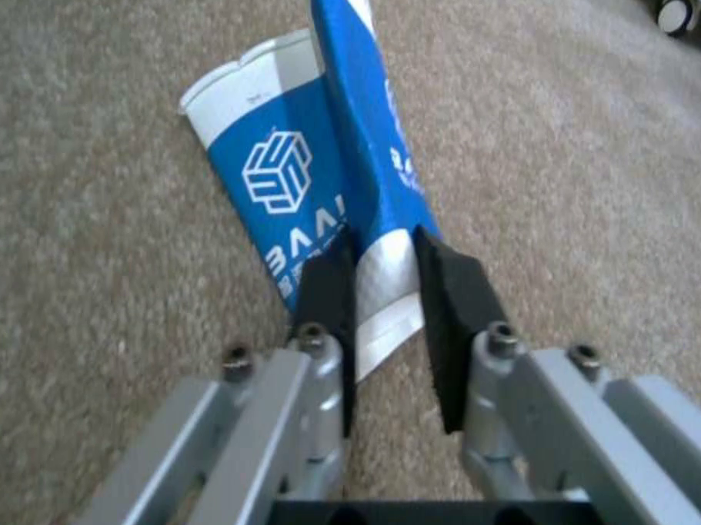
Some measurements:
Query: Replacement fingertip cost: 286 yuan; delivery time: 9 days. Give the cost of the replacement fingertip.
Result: 286 yuan
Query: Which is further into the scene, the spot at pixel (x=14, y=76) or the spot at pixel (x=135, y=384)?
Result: The spot at pixel (x=14, y=76).
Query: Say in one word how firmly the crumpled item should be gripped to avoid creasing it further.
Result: Gently
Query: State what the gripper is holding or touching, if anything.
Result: The gripper's fingers are around the end of a crumpled blue and white item that looks like a flattened paper cup.
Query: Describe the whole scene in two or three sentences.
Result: A two-fingered gripper reaches over a speckled brownish-grey surface that looks like carpet. Between and beyond its dark fingertips is a crushed blue and white item, possibly a paper cup, with a white cube-like logo and lettering. Part of a small dark and white round object shows in the top right corner.
